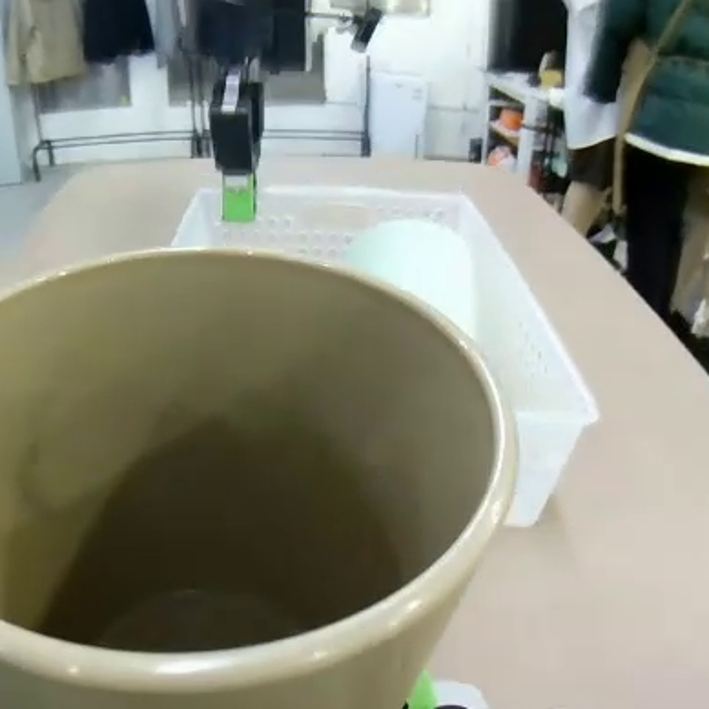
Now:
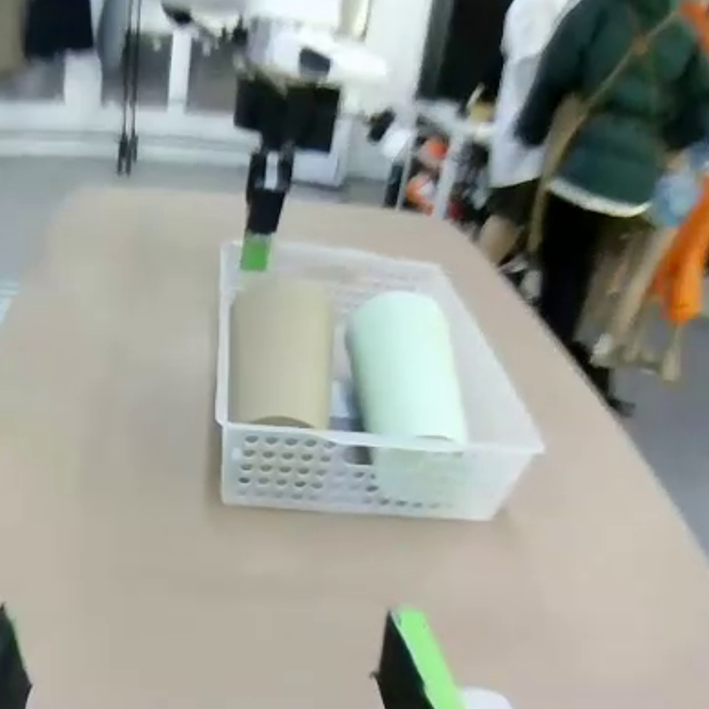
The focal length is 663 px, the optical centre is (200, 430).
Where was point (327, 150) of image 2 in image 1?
[302, 63]
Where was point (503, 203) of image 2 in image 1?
[584, 167]
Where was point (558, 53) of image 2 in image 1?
out of view
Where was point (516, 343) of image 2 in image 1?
[584, 293]
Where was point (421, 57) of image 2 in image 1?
[490, 30]
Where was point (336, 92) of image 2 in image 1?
out of view
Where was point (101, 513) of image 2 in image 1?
out of view
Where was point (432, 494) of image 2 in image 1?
hidden
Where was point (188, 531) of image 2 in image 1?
hidden
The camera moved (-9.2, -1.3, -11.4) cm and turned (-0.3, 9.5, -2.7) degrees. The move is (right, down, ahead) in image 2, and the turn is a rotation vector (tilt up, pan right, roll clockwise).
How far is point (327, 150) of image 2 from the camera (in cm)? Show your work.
Match in image 1: (302, 63)
Lens distortion: too large to triangulate
Depth by eye ≈ 51.3 cm
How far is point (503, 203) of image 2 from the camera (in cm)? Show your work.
Match in image 1: (584, 167)
Lens distortion: too large to triangulate
Depth by eye ≈ 200.3 cm
